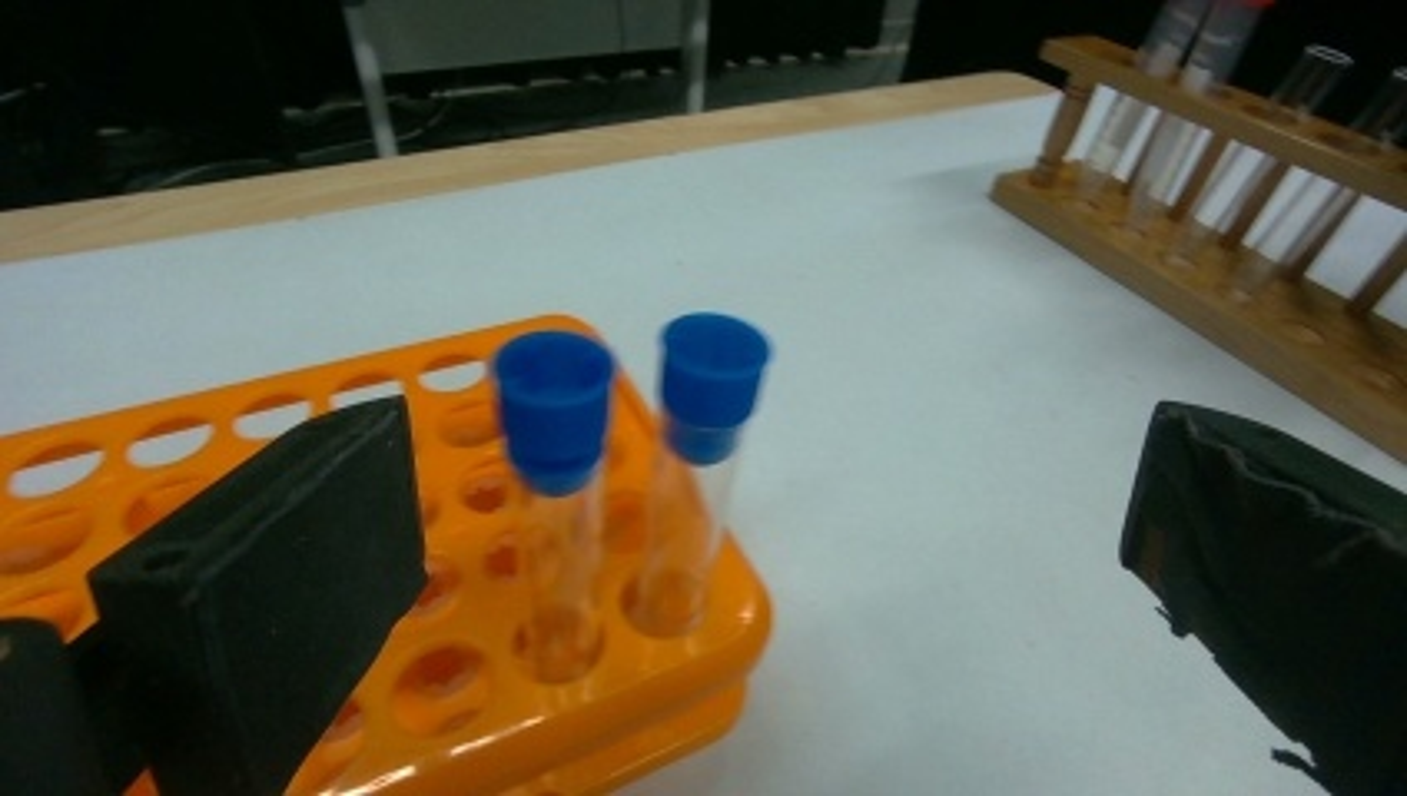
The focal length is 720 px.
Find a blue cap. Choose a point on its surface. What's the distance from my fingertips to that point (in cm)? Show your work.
Where the fingertips would meet: pixel (765, 447), depth ≈ 11.4 cm
Blue cap: pixel (555, 369), depth ≈ 9.8 cm
Forward = object depth − fingertip depth = 9.8 − 11.4 = -1.6 cm
Right of the fingertips ≈ -3.0 cm
Down from the fingertips ≈ -1.1 cm
Straight-line distance = √(forward² + right² + down²) = √((-1.6)² + (-3.0)² + (-1.1)²) = 3.6 cm
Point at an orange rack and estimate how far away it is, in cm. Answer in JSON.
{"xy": [452, 724], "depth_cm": 12.8}
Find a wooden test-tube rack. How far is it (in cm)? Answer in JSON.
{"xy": [1312, 336], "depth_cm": 30.2}
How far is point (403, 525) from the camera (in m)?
0.081
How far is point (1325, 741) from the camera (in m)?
0.063
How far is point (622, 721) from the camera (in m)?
0.139
